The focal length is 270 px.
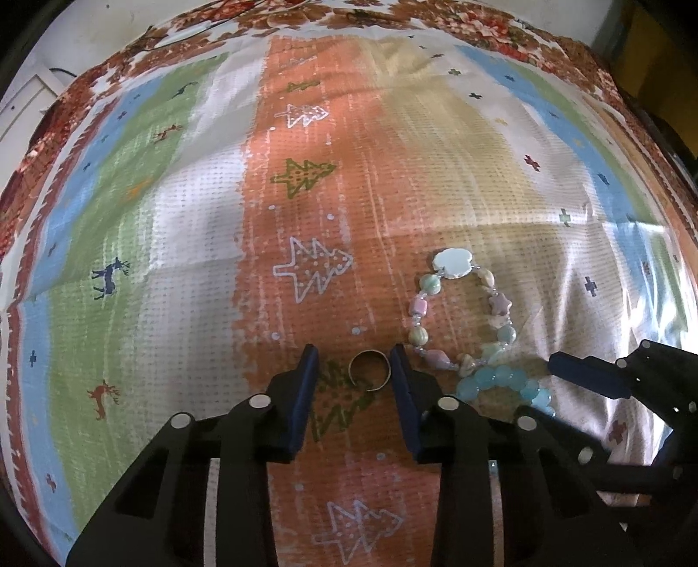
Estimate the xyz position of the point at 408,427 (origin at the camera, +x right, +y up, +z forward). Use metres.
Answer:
(0.017, -0.045, 0.077)

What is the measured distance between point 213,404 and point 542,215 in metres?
0.237

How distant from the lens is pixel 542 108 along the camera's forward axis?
0.235 metres

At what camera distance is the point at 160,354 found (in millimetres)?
111

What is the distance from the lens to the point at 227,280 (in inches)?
5.16

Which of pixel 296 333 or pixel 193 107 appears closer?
pixel 296 333

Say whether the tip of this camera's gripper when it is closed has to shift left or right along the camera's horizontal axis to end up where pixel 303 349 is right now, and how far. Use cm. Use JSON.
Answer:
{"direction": "left", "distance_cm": 2.3}

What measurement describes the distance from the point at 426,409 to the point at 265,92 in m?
0.285

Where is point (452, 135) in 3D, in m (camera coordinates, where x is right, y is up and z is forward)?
(0.080, 0.125, 0.183)

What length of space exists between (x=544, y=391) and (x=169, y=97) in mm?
459

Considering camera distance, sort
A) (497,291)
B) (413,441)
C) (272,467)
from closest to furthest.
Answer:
(413,441)
(272,467)
(497,291)

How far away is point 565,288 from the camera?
13.7 centimetres

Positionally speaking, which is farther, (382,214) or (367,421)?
(382,214)

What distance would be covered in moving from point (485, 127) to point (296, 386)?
25.3 centimetres

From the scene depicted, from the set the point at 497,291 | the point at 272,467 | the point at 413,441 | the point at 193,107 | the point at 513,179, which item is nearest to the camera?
the point at 413,441

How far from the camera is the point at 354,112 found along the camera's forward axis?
18.9 cm

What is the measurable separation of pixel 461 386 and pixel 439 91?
0.899 feet

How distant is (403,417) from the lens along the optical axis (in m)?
0.084

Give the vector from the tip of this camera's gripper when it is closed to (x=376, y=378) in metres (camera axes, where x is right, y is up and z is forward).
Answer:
(0.011, -0.007, -0.012)

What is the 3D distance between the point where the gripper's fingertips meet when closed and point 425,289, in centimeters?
5.0

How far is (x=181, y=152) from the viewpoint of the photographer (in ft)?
0.557

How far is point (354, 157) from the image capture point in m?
0.167

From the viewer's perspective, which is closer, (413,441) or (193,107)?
(413,441)

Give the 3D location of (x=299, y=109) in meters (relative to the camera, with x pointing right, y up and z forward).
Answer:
(-0.046, 0.151, 0.187)

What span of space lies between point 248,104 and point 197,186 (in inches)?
4.33

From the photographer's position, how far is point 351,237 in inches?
5.70

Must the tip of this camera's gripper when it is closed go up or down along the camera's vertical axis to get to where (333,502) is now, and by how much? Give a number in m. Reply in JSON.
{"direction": "down", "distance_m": 0.060}
